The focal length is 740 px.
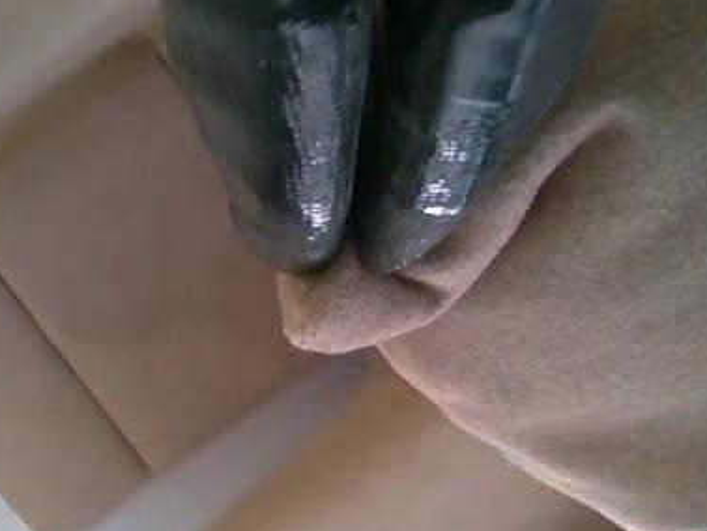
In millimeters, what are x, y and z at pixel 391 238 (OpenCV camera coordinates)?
(4, -3, 84)

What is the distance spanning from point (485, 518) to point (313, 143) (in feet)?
3.03

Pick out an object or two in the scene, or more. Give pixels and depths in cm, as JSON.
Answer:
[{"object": "pillow", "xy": [606, 333], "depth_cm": 12.0}]

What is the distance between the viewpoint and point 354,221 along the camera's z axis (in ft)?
0.29

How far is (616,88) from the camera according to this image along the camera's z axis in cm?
9.4

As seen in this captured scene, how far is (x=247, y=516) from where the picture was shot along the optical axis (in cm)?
89.8

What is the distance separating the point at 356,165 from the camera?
77mm

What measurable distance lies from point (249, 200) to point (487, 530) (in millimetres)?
921

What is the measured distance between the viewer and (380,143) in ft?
0.23

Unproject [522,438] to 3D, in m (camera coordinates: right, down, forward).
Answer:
(0.031, 0.033, 0.143)

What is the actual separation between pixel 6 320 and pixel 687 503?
1.05 m

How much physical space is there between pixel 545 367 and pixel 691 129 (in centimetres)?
4.5

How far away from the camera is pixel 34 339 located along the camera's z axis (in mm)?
1049

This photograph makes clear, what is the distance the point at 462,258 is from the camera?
0.10 meters

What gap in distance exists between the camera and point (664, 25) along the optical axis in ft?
0.31
